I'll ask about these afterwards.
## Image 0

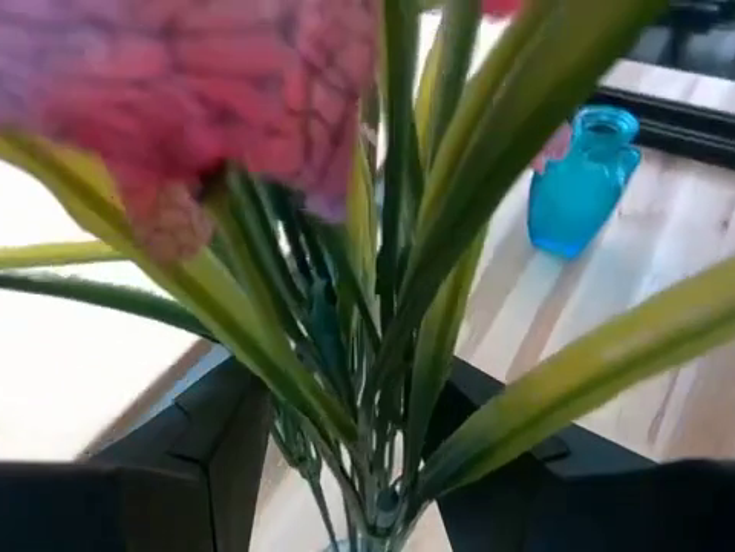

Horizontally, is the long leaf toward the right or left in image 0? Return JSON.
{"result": "right"}
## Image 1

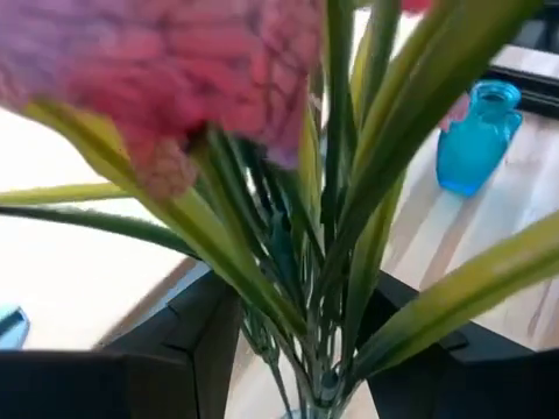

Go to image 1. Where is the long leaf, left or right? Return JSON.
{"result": "right"}
